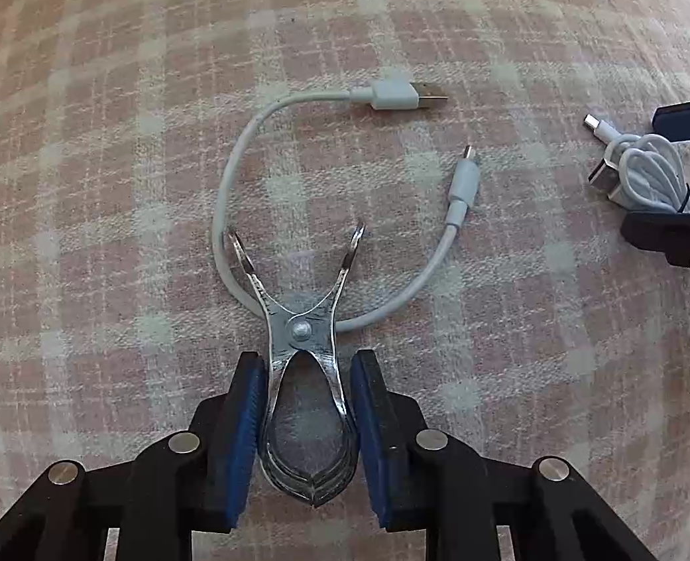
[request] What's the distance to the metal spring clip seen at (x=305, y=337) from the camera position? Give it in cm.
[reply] ~14.7 cm
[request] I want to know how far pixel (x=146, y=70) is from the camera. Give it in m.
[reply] ~0.167 m
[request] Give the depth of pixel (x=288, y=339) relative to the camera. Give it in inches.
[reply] ~5.8 in
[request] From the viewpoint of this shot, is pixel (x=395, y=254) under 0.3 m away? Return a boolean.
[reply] true
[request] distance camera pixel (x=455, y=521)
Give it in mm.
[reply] ~66 mm
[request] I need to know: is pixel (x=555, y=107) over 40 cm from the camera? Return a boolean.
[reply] false
